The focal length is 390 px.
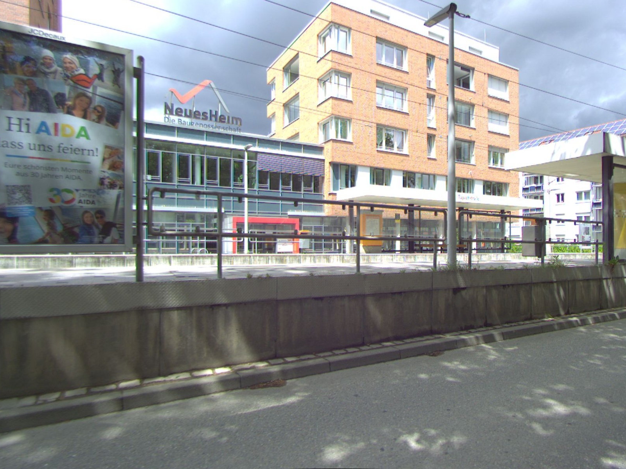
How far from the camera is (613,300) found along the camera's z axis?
315 inches

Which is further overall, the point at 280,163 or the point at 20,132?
the point at 280,163

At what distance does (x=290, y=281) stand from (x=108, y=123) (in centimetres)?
235

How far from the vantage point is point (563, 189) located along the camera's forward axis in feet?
166

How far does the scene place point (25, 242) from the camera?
3427 mm

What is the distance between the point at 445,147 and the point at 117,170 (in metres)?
4.52

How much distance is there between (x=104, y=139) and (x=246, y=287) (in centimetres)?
192

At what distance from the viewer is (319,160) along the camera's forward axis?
2418 centimetres

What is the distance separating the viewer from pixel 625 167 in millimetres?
8567

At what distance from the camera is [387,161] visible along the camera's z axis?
83.8 ft

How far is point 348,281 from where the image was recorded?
191 inches

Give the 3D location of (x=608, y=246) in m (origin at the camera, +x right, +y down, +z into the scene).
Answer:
(6.47, 0.26, 8.03)

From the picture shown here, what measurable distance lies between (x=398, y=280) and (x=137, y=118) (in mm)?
3617

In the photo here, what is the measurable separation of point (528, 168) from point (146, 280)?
936cm

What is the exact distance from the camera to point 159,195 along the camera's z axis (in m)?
3.94

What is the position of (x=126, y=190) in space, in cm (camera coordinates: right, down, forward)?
(-174, -39, 374)

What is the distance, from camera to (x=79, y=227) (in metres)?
3.62

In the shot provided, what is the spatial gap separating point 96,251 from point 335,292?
8.33 feet

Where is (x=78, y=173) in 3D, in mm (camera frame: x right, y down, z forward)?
(-2108, -526, 3624)

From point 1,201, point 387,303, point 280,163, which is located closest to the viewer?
point 1,201

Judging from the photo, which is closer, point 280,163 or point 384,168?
point 280,163

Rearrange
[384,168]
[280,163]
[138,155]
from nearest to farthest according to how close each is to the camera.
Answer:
1. [138,155]
2. [280,163]
3. [384,168]

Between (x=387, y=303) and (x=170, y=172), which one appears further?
(x=170, y=172)
